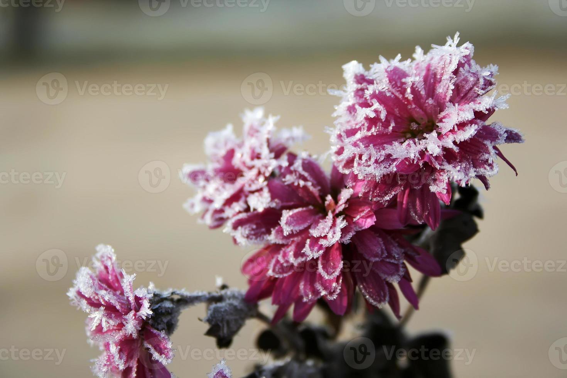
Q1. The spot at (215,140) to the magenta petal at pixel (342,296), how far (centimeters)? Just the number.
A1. 5.8

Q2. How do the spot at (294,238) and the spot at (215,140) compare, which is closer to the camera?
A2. spot at (294,238)

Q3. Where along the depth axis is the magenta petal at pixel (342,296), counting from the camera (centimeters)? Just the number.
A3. 17.1

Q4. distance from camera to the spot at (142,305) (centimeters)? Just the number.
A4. 16.1

